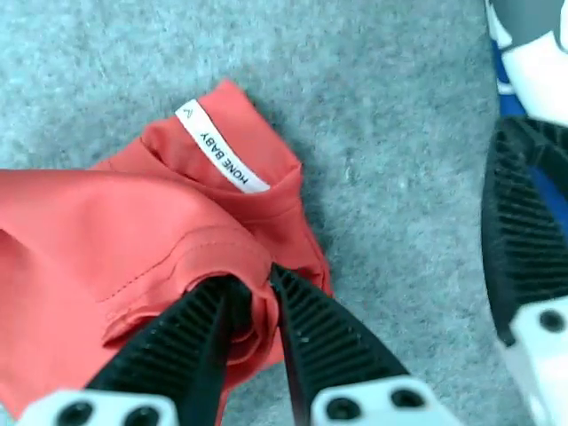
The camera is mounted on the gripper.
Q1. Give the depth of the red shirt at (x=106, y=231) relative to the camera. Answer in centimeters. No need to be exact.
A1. 14 cm

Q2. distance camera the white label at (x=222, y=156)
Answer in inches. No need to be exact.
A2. 7 in

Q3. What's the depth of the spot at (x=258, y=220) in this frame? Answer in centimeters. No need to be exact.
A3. 17 cm

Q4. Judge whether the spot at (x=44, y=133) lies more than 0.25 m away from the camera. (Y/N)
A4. N

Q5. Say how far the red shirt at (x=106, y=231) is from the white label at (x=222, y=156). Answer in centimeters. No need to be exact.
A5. 6 cm

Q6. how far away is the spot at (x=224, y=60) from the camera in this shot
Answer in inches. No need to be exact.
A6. 8 in

